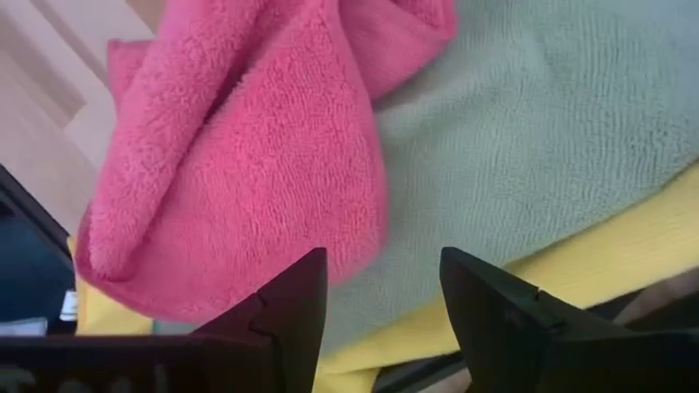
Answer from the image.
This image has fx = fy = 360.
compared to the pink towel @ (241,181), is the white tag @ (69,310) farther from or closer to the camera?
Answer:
farther
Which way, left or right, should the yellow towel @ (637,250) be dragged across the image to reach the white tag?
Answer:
left
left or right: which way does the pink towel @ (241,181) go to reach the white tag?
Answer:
left
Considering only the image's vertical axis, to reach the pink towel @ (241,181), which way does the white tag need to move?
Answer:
up
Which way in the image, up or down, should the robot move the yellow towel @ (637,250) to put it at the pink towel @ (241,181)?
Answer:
up
